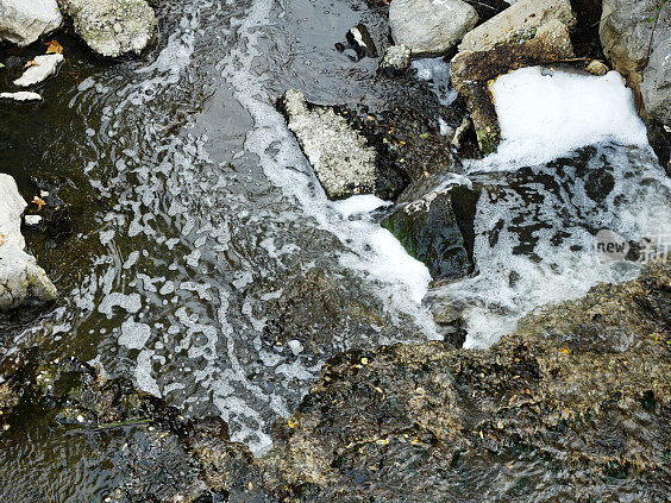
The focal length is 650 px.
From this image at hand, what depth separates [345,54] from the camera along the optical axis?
24.4 feet

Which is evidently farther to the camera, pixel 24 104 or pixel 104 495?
pixel 24 104

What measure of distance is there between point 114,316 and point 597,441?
3.84 meters

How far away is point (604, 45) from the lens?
272 inches

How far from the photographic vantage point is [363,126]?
21.7 ft

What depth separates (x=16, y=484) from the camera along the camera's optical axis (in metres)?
4.50

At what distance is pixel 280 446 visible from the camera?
4602 mm

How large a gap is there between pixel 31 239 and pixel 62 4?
3398 millimetres

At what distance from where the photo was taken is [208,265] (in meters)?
5.76

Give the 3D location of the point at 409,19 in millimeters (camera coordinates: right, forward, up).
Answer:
(860, 7408, 2672)

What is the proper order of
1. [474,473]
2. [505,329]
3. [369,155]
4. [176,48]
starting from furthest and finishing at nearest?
[176,48]
[369,155]
[505,329]
[474,473]

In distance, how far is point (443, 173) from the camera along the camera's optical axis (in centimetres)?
633

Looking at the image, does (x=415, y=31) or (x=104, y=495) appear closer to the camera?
(x=104, y=495)

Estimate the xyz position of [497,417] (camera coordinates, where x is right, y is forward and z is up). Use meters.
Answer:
(1.16, 4.56, -1.19)

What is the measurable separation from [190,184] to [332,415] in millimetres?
2800

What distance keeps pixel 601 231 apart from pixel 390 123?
236 cm

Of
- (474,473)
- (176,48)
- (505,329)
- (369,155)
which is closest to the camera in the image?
(474,473)

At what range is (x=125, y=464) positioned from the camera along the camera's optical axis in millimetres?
4549

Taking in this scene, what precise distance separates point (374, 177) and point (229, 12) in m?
3.16

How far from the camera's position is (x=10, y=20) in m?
7.44

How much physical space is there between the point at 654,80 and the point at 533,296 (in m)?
2.69

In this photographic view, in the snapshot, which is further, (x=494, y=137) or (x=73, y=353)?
(x=494, y=137)

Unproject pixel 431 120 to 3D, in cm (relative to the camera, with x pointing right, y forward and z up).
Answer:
(100, 672, 137)
